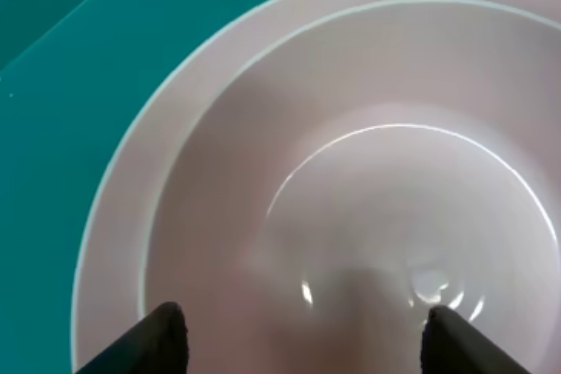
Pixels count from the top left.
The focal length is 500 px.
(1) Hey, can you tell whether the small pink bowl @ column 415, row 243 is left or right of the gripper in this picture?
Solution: right
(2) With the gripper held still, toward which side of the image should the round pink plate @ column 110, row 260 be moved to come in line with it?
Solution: right
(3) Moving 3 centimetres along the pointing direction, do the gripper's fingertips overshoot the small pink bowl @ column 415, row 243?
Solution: no
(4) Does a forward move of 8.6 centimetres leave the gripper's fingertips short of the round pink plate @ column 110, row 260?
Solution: no
